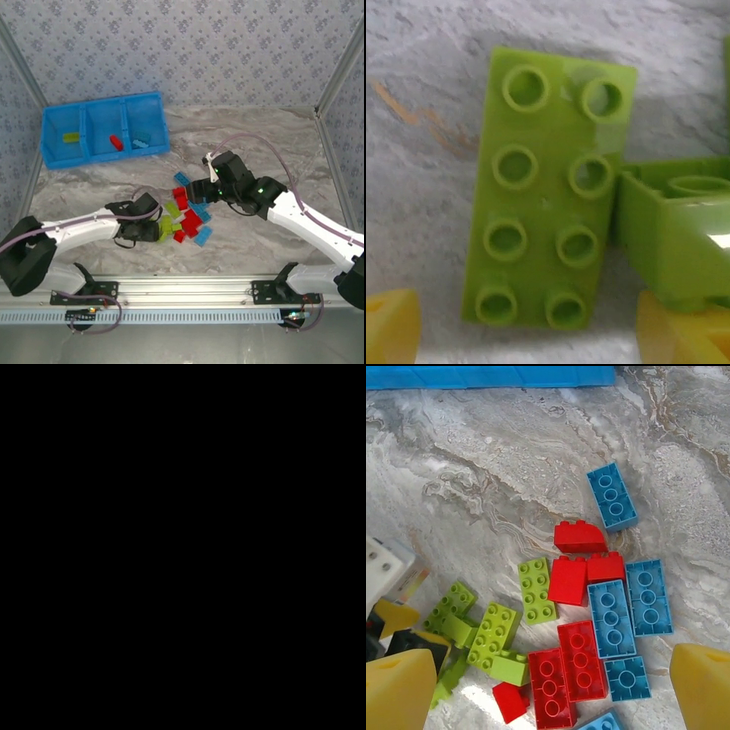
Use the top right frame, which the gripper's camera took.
**Question:** What is the real-world size of the lime two-by-four brick located at (x=547, y=210) at its longest, in cm? Digits only.
**Answer:** 6

**Question:** Distance from the lime two-by-four brick located at (x=547, y=210) to the tipped green brick located at (x=705, y=234), in cm? Digits only.
**Answer:** 3

**Question:** will need to grip the lime two-by-four brick located at (x=547, y=210), how wide is it
Measure in cm. Digits only.
**Answer:** 3

